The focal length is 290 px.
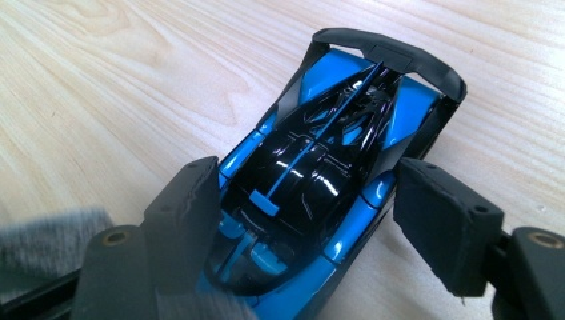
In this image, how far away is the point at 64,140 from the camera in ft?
0.569

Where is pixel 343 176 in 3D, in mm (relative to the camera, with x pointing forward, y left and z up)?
(101, -21, -6)

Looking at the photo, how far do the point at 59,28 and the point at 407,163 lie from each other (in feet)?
0.910

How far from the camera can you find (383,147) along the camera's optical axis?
0.106 metres

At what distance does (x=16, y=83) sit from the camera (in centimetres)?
20.7

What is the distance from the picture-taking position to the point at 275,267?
9.7cm

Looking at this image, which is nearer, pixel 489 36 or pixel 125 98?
pixel 489 36

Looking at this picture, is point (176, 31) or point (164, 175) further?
point (176, 31)

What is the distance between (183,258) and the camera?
0.213ft

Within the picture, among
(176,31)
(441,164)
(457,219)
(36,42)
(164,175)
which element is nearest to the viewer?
(457,219)

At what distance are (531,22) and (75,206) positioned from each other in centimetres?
26.2

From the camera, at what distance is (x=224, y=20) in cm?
19.8

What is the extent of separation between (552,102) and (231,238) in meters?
0.156

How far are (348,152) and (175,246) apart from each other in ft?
0.217

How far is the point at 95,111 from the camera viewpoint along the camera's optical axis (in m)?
0.180

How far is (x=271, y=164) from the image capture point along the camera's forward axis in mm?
105

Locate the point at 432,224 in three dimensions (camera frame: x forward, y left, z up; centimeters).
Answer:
(7.6, -4.0, -1.7)

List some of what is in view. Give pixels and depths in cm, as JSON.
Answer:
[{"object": "car", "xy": [320, 180], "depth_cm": 10.0}]
